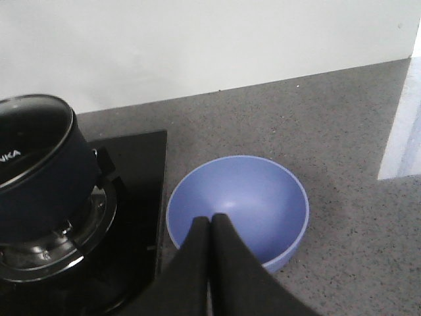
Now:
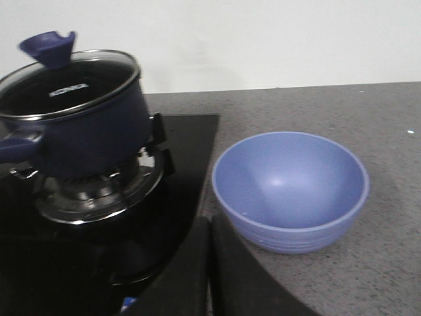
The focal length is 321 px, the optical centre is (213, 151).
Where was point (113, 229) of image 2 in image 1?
[76, 279]
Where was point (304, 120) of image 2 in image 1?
[248, 125]
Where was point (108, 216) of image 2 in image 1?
[66, 267]
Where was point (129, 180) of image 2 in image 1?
[84, 222]
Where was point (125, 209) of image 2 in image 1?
[82, 256]
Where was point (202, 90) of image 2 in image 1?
[145, 101]
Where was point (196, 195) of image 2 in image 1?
[154, 227]
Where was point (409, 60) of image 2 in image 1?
[337, 50]
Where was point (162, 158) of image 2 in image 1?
[113, 189]
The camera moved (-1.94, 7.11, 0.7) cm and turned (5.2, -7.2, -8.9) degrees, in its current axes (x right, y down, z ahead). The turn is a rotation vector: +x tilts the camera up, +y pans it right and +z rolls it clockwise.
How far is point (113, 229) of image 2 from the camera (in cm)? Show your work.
Same point in image 1: (76, 279)
Lens distortion: small
With the camera's turn undone = (76, 279) rotated by (-5.2, 7.2, 8.9) degrees = (97, 287)
Disparity in y = 287 - 229 = 58 px
Pixels from centre = 287 - 151 = 136 px
Depth = (focal length * move down - pixels from centre * move ahead) / disparity = (321 * 7.11 - 136 * 0.7) / 58 = (2282.31 - 95.2) / 58 = 2187.11 / 58 = 37.7 cm
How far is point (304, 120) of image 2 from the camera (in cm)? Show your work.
Same point in image 1: (248, 125)
Lens distortion: small
With the camera's turn undone = (248, 125) rotated by (-5.2, 7.2, 8.9) degrees = (291, 163)
Disparity in y = 163 - 120 = 43 px
Pixels from centre = 163 - 151 = 12 px
Depth = (focal length * move down - pixels from centre * move ahead) / disparity = (321 * 7.11 - 12 * 0.7) / 43 = (2282.31 - 8.4) / 43 = 2273.91 / 43 = 52.9 cm
